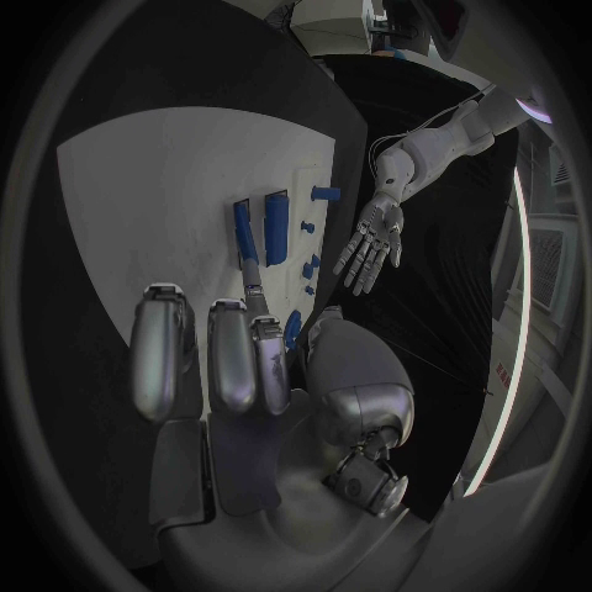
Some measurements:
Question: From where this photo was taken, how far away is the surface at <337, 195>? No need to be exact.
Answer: 26 cm

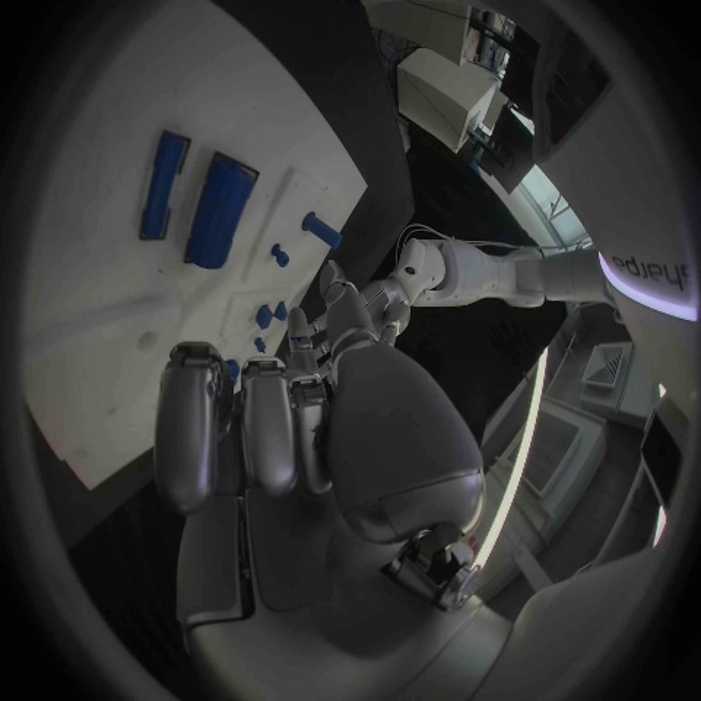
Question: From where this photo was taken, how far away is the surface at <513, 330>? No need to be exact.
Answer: 95 cm

